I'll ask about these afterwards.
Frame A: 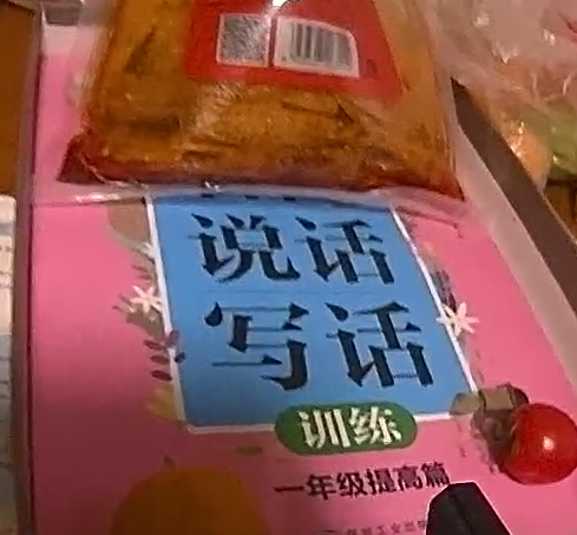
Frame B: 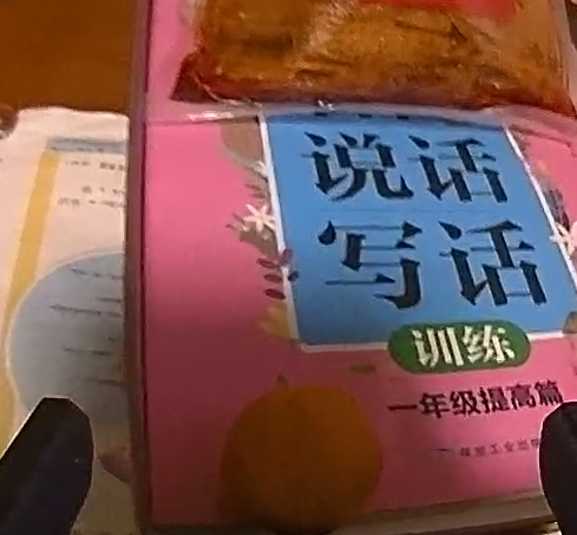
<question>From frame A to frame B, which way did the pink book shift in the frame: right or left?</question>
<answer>Right</answer>
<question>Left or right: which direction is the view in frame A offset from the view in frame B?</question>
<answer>Right</answer>
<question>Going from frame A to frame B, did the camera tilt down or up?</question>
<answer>Down</answer>
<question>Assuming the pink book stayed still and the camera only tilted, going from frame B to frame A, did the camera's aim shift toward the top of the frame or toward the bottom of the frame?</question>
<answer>Toward the top of the frame</answer>
